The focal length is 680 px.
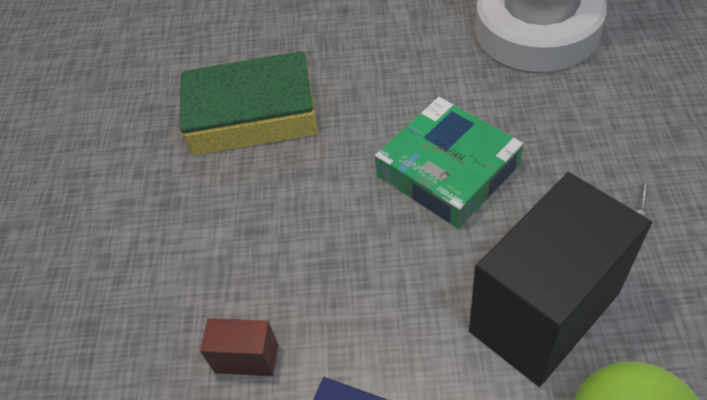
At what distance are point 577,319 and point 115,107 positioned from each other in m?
0.436

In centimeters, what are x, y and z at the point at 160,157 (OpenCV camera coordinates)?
(-16.2, -3.5, 56.8)

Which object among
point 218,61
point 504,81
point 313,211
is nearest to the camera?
point 313,211

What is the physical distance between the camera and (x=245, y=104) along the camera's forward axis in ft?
1.796

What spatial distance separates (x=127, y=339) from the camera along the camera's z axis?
470 mm

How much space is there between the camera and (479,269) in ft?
1.243

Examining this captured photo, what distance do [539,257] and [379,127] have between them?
22.3cm

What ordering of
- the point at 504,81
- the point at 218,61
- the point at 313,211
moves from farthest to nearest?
the point at 218,61, the point at 504,81, the point at 313,211

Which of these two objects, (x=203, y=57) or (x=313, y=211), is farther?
(x=203, y=57)

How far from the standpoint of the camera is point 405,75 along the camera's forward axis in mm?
599

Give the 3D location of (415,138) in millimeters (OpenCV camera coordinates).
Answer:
(47, -47, 518)

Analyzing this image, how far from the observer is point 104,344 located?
1.539 feet

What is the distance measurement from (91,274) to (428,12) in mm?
382

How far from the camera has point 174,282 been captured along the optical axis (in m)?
0.493

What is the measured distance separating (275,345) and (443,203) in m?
0.154

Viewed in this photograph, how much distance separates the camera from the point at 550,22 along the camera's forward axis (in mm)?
566

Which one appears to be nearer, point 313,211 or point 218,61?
point 313,211

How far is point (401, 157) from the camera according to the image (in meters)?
0.508

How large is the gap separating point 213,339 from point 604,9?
0.420m

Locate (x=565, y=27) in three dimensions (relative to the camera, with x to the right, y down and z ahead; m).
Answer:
(0.177, -0.143, 0.564)

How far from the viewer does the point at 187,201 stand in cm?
53.7

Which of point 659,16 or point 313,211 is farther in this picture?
point 659,16

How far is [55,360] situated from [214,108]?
0.727 ft
